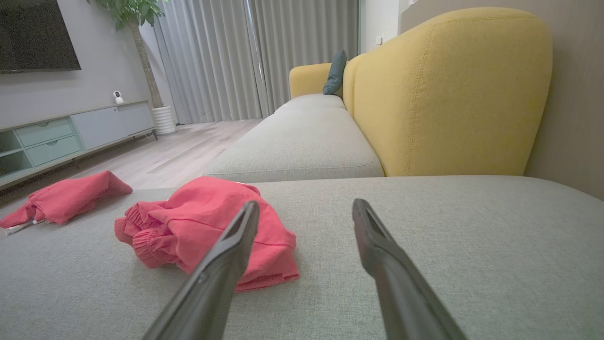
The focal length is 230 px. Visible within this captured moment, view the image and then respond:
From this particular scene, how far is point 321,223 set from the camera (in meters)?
0.315

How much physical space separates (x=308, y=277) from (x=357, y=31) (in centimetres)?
391.1

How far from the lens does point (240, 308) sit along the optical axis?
21.4cm

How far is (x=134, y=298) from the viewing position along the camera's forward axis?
0.235 metres

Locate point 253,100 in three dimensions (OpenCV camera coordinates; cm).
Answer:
(-79.7, -145.4, 379.7)

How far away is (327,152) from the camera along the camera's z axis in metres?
0.696

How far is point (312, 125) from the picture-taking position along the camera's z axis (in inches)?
39.73

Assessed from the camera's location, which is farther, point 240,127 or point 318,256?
point 240,127

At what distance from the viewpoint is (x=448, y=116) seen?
502 mm

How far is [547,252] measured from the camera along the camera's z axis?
0.237 m

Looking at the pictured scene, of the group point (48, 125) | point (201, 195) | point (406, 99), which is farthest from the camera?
point (48, 125)

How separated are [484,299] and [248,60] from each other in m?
4.049

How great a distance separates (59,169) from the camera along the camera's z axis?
6.962 ft

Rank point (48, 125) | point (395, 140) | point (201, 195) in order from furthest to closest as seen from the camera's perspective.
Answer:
point (48, 125), point (395, 140), point (201, 195)

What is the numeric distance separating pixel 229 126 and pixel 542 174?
3484mm

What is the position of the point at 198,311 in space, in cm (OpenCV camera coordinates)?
(-2.7, 3.3, 6.1)

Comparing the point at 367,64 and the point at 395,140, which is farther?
the point at 367,64

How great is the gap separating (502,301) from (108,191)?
2.169 feet

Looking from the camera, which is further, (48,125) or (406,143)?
(48,125)

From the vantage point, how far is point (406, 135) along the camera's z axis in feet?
1.841

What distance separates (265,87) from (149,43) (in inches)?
68.32

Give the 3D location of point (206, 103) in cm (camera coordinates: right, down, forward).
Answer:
(-159.4, -142.8, 386.2)

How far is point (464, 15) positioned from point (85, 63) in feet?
11.225
